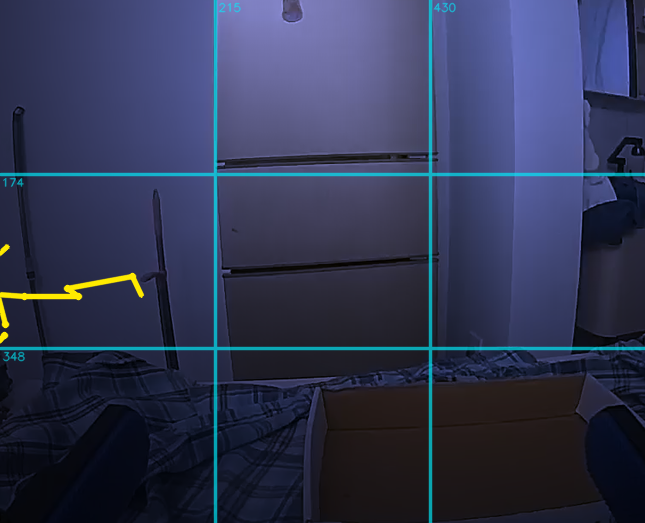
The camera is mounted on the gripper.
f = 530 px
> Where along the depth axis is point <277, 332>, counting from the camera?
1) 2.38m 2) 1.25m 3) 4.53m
2
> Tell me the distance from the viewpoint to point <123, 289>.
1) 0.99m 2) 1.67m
2
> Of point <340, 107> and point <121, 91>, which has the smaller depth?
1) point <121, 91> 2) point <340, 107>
2
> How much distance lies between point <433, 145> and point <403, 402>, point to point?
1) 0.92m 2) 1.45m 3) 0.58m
1
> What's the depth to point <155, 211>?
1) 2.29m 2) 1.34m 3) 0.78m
2
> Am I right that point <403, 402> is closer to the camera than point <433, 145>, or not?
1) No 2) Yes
2
